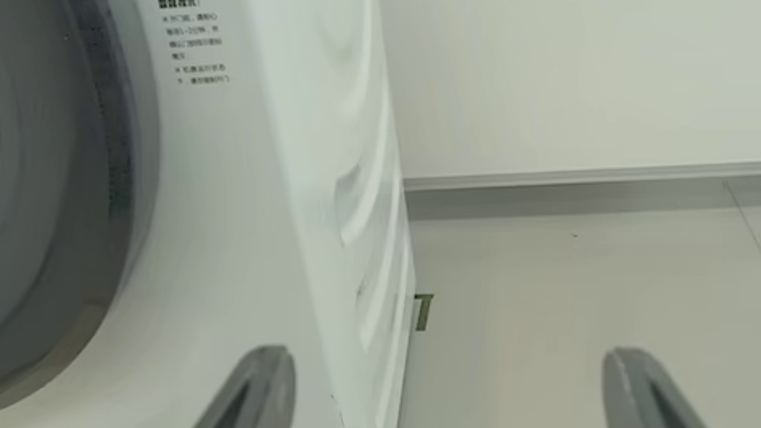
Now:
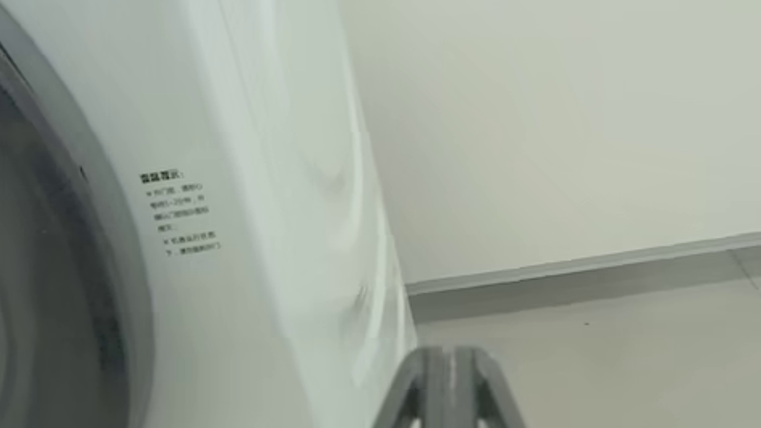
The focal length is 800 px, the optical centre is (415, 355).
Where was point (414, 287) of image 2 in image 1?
[414, 181]
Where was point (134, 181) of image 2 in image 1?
[152, 5]
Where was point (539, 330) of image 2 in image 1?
[529, 238]
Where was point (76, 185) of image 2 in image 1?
[99, 0]
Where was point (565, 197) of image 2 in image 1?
[569, 105]
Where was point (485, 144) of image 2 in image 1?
[496, 42]
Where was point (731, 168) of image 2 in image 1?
[735, 94]
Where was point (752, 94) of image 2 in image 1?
out of view
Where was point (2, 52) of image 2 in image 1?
out of view
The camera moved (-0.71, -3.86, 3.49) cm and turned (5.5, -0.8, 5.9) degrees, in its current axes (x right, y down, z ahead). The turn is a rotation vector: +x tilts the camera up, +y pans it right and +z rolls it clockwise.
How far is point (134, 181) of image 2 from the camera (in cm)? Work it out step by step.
Match in image 1: (152, 5)
Lens distortion: small
Corrected for the turn = (152, 5) rotated by (-5.5, 0.8, -5.9) degrees = (144, 121)
Shift in y = 121 - 181 = -60 px
Pixels from centre = 121 - 355 = -234 px
Depth = (focal length * move down - pixels from centre * move ahead) / shift = (800 * (-3.86) - (-234) * 3.49) / (-60) = (-3088 - (-816.66)) / (-60) = -2271.34 / (-60) = 37.9 cm
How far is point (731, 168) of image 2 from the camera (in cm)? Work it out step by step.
Match in image 1: (735, 94)
Lens distortion: small
Corrected for the turn = (735, 94) rotated by (-5.5, 0.8, -5.9) degrees = (715, 144)
Shift in y = 144 - 168 = -24 px
Pixels from centre = 144 - 355 = -211 px
Depth = (focal length * move down - pixels from centre * move ahead) / shift = (800 * (-3.86) - (-211) * 3.49) / (-24) = (-3088 - (-736.39)) / (-24) = -2351.61 / (-24) = 98.0 cm
